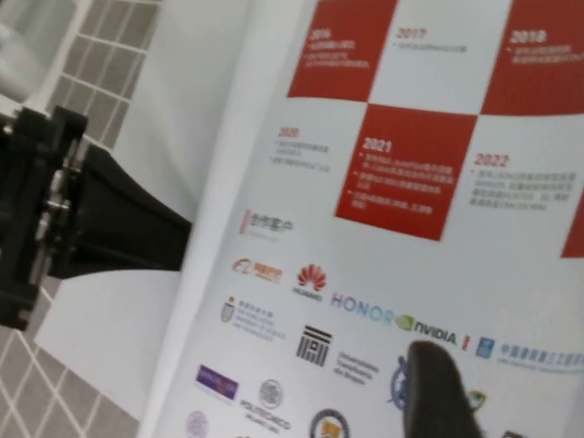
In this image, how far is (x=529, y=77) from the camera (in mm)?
186

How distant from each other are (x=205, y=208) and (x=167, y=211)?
0.101ft

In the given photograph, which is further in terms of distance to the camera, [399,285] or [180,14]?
[180,14]

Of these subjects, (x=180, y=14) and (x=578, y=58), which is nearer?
(x=578, y=58)

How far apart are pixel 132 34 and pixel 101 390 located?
270 mm

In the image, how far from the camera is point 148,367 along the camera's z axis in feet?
1.037

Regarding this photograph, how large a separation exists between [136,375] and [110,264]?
2.88 inches

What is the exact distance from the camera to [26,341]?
418 mm

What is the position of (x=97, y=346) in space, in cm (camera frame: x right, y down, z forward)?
(-11.5, 7.5, 35.3)

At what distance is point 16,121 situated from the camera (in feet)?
0.825

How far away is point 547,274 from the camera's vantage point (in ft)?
0.544

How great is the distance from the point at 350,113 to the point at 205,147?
0.144 metres

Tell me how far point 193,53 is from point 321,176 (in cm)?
20.2

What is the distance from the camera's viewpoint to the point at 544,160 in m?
0.176

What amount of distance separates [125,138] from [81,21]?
19.3 cm

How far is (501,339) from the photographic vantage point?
167 millimetres

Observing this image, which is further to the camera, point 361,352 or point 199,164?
point 199,164

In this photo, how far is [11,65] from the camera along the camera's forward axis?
8.62 inches

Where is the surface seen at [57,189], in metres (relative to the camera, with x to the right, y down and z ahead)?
(-0.100, -0.013, 0.257)

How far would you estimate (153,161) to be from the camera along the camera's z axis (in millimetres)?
381

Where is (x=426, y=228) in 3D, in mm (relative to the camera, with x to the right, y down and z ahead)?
(43, 3, 191)
